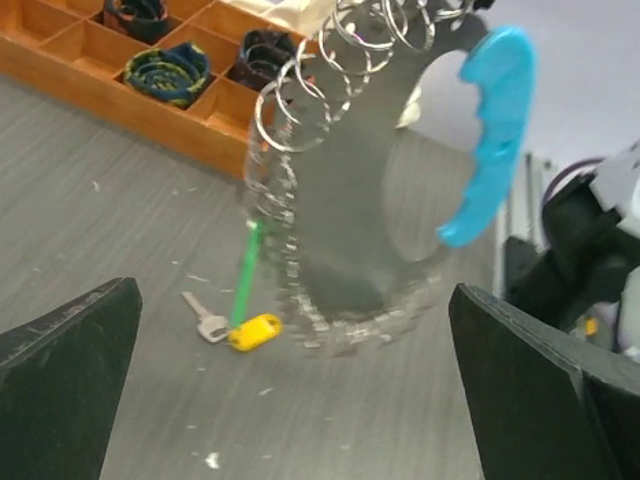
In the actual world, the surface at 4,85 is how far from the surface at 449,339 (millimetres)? ~515 mm
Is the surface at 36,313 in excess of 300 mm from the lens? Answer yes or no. Yes
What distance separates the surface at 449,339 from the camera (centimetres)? ~49 cm
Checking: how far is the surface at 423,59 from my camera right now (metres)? ~0.18 m
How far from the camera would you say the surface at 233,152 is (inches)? ~21 in
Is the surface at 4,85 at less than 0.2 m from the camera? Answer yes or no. No
